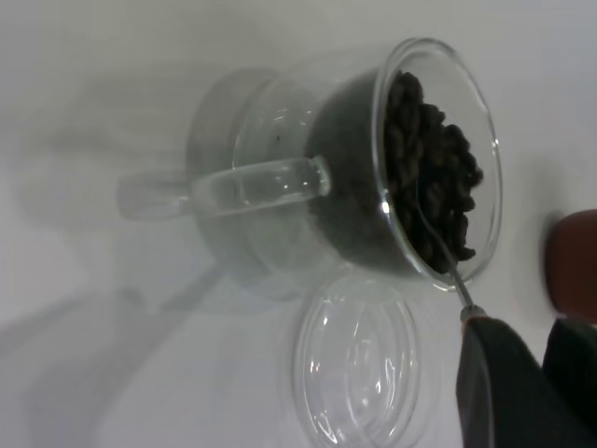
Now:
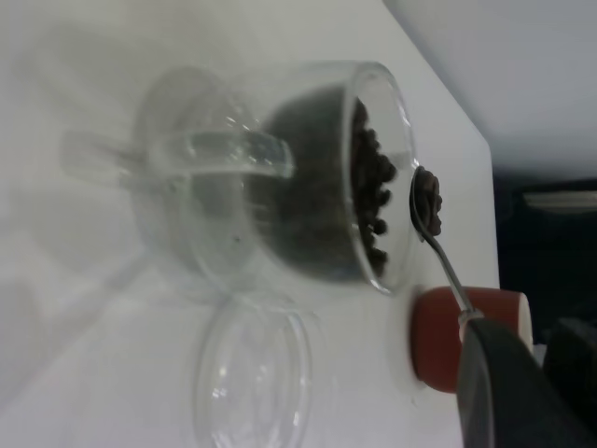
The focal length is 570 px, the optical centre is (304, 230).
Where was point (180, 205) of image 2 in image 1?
[244, 218]
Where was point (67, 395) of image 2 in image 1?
[163, 414]
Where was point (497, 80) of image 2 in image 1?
out of view
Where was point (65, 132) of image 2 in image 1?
[119, 179]
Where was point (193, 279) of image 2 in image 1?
[273, 280]
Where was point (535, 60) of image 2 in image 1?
out of view
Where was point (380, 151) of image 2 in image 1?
[445, 123]
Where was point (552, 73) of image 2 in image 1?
out of view
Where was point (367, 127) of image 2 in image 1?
[423, 102]
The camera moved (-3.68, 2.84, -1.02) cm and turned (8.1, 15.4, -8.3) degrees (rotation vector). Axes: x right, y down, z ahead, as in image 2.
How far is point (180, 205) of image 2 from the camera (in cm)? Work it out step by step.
Match in image 1: (244, 218)
Lens distortion: small
With the camera's turn undone = (244, 218) rotated by (-8.1, -15.4, 8.3) degrees = (76, 280)
Parallax in x = 76 − 180 = -104 px
Pixels from centre = 76 − 304 = -228 px
Depth = (focal length × move right − pixels from centre × move ahead) ÷ parallax = (570 × (-3.68) − (-228) × (-1.02)) ÷ (-104) = (-2097.6 − 232.56) ÷ (-104) = -2330.16 ÷ (-104) = 22.4 cm
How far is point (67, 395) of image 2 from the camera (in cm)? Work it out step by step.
Match in image 1: (163, 414)
Lens distortion: small
With the camera's turn undone = (163, 414) rotated by (-8.1, -15.4, 8.3) degrees = (-69, 498)
Parallax in x = -69 − 67 = -136 px
Pixels from centre = -69 − 304 = -373 px
Depth = (focal length × move right − pixels from centre × move ahead) ÷ parallax = (570 × (-3.68) − (-373) × (-1.02)) ÷ (-136) = (-2097.6 − 380.46) ÷ (-136) = -2478.06 ÷ (-136) = 18.2 cm
